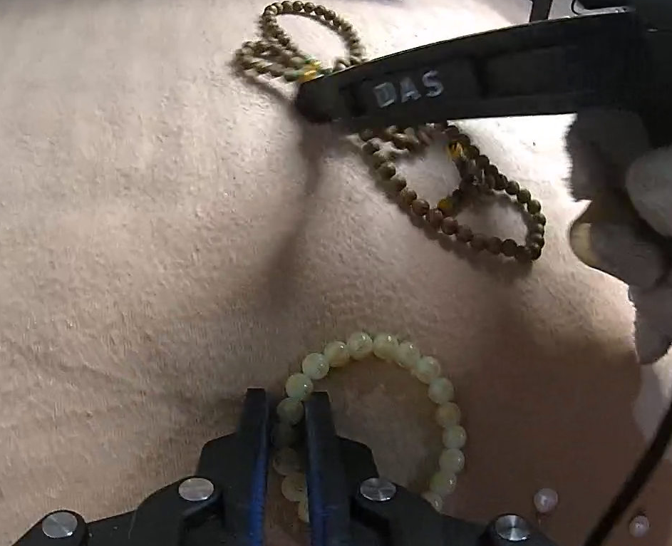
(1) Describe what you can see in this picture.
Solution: A black gripper is at a pale green bead bracelet on a light, fuzzy cloth, with brown beads farther back and a gloved hand on the right by a dark bar marked DAS.
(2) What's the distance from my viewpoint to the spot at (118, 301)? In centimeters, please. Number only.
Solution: 11.8
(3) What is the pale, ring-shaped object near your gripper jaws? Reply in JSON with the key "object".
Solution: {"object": "beaded bracelet"}
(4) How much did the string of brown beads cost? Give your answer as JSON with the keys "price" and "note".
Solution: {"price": null, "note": "The price can't be told from the photo."}
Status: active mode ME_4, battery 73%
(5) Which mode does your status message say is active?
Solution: ME_4
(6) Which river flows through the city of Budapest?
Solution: The Danube flows through Budapest.
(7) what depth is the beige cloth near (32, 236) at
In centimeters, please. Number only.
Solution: 11.9
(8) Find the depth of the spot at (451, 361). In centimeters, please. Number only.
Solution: 13.7
